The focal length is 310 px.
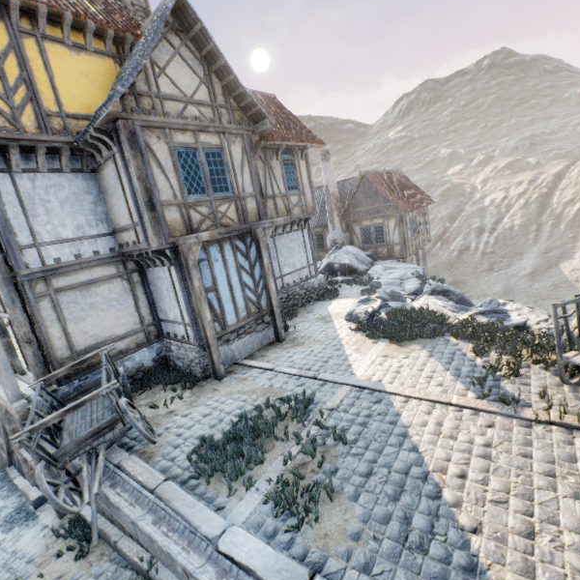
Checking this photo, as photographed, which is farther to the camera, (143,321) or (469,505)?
(143,321)

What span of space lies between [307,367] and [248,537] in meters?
4.68

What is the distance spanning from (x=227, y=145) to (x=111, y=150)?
316 centimetres

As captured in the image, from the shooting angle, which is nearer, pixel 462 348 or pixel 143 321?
pixel 462 348

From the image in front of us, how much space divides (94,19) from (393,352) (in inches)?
462

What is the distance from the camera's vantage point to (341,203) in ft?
76.1

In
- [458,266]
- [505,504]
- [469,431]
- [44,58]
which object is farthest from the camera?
[458,266]

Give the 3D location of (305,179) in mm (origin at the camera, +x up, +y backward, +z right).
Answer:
(5016, -13852, 715)

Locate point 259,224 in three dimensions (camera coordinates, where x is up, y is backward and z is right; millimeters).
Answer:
(2055, -9640, -956)

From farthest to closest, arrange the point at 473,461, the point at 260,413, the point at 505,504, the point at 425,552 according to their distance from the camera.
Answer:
1. the point at 260,413
2. the point at 473,461
3. the point at 505,504
4. the point at 425,552

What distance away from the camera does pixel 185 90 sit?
8291mm

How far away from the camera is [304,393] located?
280 inches

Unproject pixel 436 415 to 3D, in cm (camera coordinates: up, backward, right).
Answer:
(-233, -582, 274)

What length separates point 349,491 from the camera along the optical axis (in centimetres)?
465

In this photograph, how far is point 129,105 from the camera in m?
7.26

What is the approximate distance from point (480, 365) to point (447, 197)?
179ft

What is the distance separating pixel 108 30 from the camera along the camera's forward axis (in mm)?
8181

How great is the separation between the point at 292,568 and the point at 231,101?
428 inches

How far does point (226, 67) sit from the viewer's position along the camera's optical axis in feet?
28.3

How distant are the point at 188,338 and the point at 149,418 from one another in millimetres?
2345

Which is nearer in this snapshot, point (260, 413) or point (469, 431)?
point (469, 431)

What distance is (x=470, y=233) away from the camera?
4277 centimetres

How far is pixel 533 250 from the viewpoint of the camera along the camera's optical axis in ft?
119
